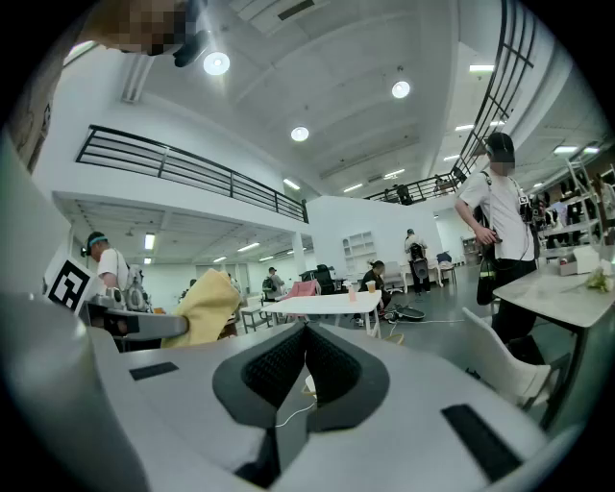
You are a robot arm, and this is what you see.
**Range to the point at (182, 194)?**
1.85 m

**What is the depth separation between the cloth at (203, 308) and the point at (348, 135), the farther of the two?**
4.83 m

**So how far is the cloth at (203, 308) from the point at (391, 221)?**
4.67 m

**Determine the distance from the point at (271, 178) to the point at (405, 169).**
7.95 m

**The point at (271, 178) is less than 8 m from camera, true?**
yes

